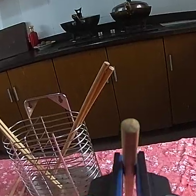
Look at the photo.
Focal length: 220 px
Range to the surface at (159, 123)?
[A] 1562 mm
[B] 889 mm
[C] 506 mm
A
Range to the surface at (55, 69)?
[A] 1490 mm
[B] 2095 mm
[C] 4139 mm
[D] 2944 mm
A
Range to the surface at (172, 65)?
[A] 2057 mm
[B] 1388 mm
B
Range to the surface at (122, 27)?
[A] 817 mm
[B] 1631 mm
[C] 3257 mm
B
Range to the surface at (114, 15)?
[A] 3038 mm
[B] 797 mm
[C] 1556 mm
C
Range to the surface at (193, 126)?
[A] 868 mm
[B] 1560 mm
B
